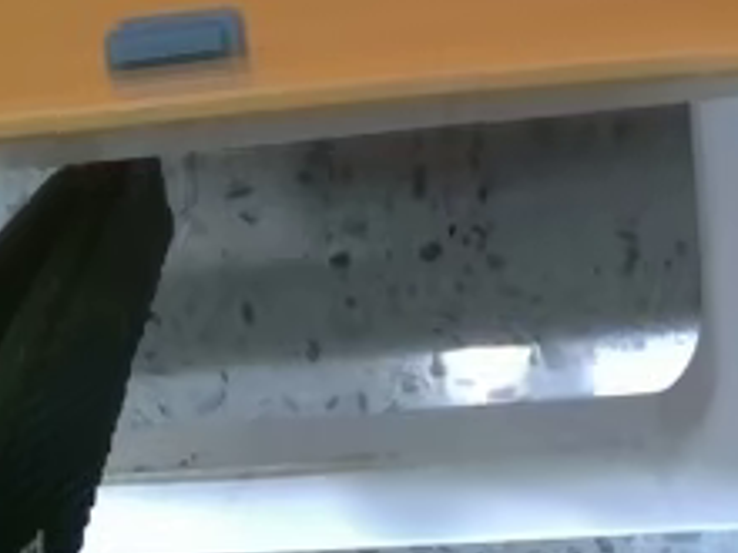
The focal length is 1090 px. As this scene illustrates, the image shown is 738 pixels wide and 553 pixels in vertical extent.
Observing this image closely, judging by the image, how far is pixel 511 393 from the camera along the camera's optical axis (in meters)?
0.164

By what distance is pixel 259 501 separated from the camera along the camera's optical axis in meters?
0.134

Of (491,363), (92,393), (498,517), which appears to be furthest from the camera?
(491,363)

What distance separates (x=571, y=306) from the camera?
15.8 cm

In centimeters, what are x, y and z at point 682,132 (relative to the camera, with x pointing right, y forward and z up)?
(4.4, 14.7, 2.0)

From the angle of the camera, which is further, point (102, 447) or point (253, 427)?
point (253, 427)

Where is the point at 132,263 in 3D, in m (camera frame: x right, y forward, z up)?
(-0.024, 0.114, 0.001)

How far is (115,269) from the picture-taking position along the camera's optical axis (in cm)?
10.8

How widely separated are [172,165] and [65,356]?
0.235 ft

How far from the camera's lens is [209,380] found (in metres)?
0.173

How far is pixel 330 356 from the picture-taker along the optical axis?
168 mm

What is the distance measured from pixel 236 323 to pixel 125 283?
5.8 centimetres

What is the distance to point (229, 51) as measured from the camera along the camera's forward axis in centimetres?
12.4

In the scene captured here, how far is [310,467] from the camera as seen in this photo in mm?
132

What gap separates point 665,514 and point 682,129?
54mm

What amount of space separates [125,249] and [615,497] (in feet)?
0.200

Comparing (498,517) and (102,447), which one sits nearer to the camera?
(102,447)

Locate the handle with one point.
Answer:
(417, 450)
